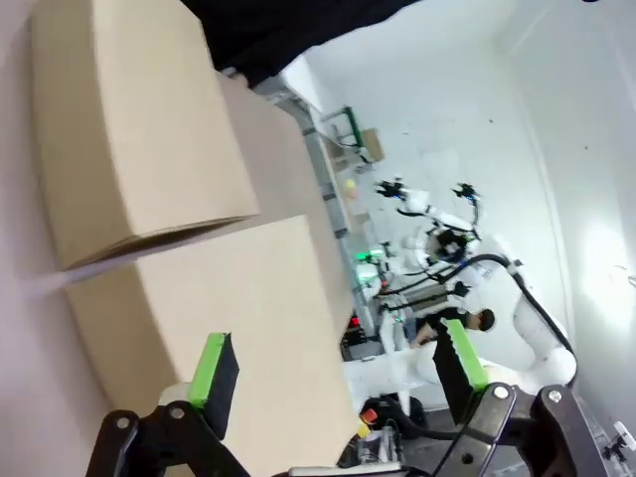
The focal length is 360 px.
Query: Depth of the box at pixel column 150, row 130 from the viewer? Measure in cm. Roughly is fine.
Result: Close to 23 centimetres.
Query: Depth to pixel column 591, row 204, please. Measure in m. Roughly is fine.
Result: 2.13 metres or so.
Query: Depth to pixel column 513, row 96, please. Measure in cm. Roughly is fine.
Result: It's roughly 273 centimetres from the lens.
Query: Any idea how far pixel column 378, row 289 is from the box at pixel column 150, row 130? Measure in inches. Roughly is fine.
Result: Looks like 74 inches.
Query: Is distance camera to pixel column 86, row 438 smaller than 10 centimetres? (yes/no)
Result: no
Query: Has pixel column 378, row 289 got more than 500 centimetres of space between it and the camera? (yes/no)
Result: no
